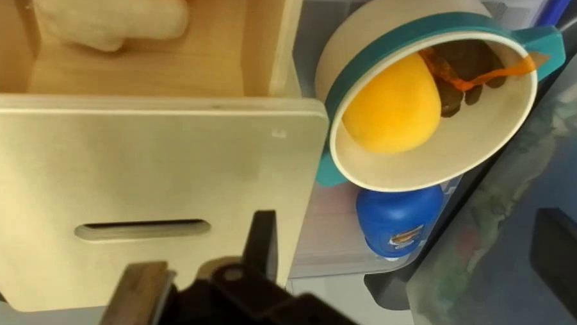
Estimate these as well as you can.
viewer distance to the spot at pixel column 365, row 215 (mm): 379
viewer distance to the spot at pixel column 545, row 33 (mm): 244
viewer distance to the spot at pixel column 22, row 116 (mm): 167
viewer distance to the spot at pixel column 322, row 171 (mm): 298
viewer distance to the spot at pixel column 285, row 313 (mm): 91
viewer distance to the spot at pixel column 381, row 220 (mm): 371
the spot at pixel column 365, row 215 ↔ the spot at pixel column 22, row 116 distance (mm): 268
